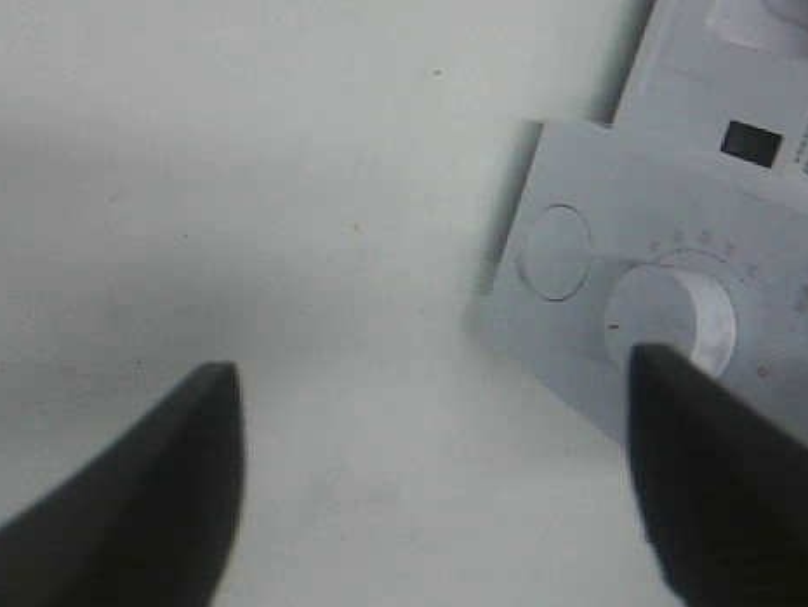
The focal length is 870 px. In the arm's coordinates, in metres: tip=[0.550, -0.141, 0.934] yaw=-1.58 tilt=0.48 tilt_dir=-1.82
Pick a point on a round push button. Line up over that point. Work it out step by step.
Round push button: pixel (556, 251)
Going straight down, the gripper lands at: (137, 41)
Gap right in the image: about 0.129 m
Gap up in the image: about -0.081 m
Image right, in the arm's axes = (cos(yaw), sin(yaw)) = (cos(-1.58), sin(-1.58)) = (-0.009, -1.000)
Image up, in the arm's axes = (-sin(yaw), cos(yaw)) = (1.000, -0.009)
Move = gap right * image right + gap up * image up = 0.129 * (-0.009, -1.000) + (-0.081) * (1.000, -0.009) = (-0.082, -0.128) m
Goal = tip + move = (0.550, -0.141) + (-0.082, -0.128) = (0.468, -0.269) m
Distance to move = sqrt((-0.082)^2 + (-0.128)^2) = 0.152 m
Already lined up (within 0.02 m)? 0.152 >= 0.02, so no
